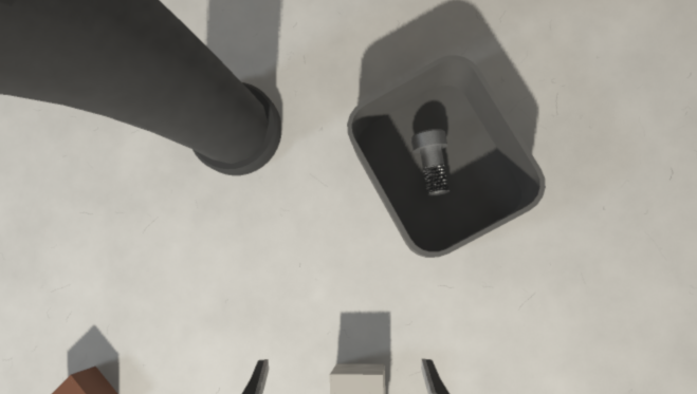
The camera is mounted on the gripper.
> Measure the straight-line distance from the bolt at pixel (432, 158) to the bin at pixel (470, 156). Tell me briefly.
I get 44 mm.
> Q: distance between the surface at (208, 183) and the surface at (556, 223)? Tell me briefly.
It comes to 329 mm.
> Give the depth of the bolt at pixel (432, 158) relative to the camera. Tell me briefly.
That's 444 mm.
> For this image, is the bin at pixel (470, 156) less than 300 mm away from the camera? (yes/no)
No.
